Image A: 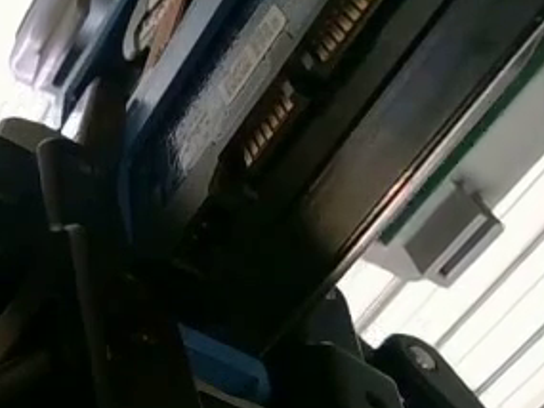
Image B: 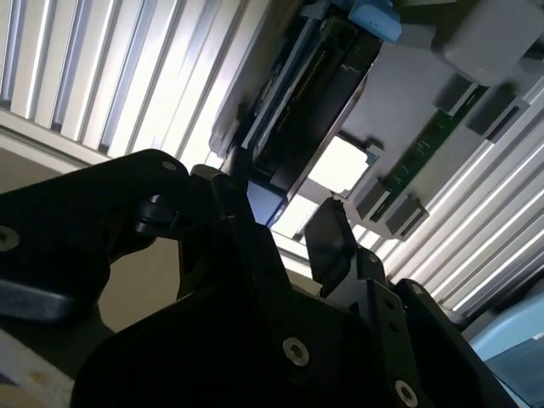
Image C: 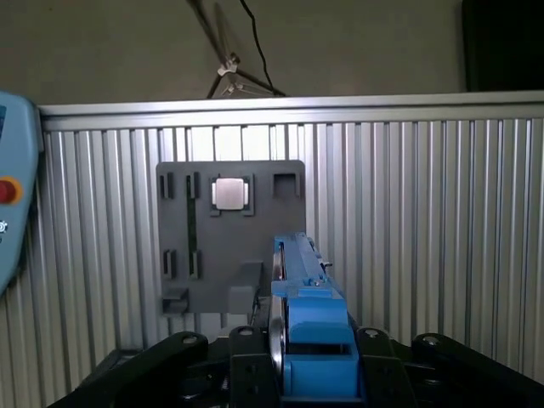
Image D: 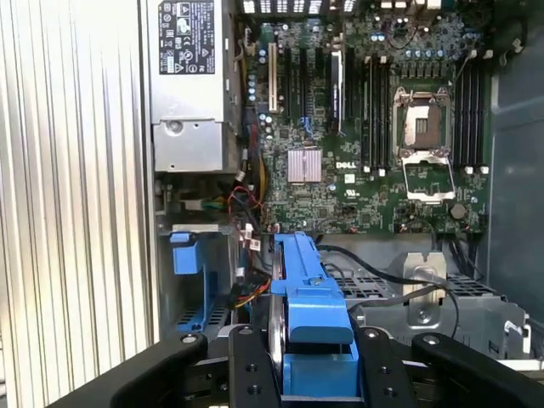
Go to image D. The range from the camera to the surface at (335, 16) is four hundred twenty-eight millimetres.
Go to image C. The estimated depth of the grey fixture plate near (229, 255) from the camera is four hundred seventy-two millimetres.
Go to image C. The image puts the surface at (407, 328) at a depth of four hundred eighty-three millimetres.
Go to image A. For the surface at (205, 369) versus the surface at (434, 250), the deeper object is the surface at (434, 250).
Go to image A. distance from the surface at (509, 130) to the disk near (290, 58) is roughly two hundred twenty-nine millimetres
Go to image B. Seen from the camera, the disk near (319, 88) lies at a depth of one hundred nineteen millimetres.
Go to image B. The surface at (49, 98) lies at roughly two hundred seventy-three millimetres from the camera.
